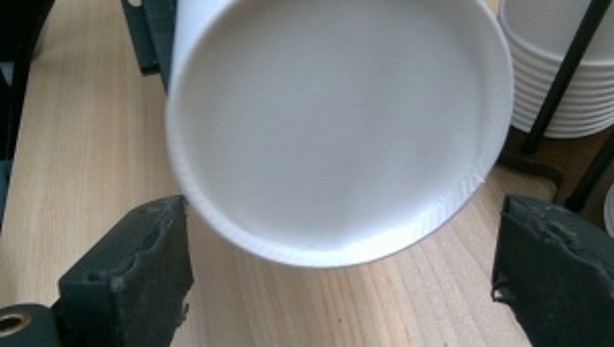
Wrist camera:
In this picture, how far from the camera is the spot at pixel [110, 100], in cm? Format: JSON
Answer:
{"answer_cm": 32}
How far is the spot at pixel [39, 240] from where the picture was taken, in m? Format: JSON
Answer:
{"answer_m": 0.25}
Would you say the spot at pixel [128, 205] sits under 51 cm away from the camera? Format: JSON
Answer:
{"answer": true}
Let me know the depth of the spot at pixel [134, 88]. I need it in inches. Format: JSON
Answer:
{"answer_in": 13}
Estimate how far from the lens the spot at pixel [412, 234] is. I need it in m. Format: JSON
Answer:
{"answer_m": 0.11}
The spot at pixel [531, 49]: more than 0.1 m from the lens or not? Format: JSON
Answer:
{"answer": true}
